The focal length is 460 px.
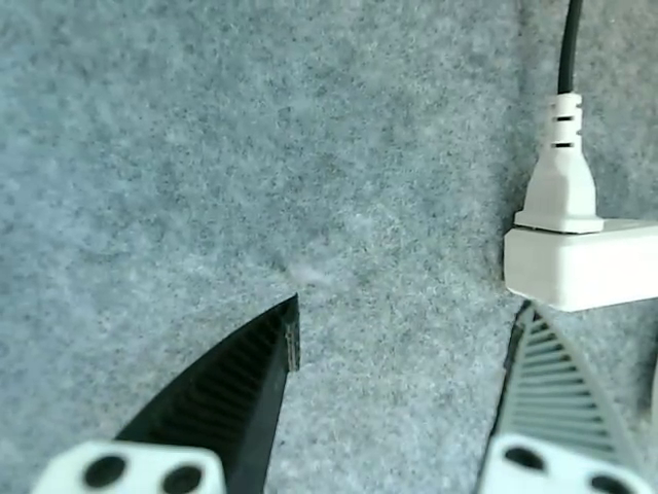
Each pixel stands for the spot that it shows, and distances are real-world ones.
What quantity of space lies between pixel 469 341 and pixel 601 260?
0.047 metres

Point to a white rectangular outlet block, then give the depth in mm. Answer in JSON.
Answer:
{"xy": [581, 266], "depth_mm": 125}

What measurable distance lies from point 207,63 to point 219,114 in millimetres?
14

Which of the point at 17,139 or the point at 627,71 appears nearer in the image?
the point at 17,139

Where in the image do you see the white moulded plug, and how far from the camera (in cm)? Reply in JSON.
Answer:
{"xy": [560, 180], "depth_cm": 13.0}

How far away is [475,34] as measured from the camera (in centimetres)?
14.2

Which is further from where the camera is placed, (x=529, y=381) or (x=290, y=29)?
(x=290, y=29)

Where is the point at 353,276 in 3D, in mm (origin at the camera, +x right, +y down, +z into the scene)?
(7, 9, 141)

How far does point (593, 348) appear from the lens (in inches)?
6.45

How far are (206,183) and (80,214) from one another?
33mm

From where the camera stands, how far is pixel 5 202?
0.393ft

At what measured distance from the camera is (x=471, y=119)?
144mm

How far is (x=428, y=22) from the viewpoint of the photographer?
138 millimetres

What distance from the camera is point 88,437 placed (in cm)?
13.0

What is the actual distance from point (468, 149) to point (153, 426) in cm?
11.5

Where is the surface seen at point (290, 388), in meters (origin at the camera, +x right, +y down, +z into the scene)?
(-0.012, 0.043, 0.141)

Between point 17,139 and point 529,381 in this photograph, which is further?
point 17,139

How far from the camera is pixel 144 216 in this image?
0.127m

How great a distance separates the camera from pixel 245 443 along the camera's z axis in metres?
0.085
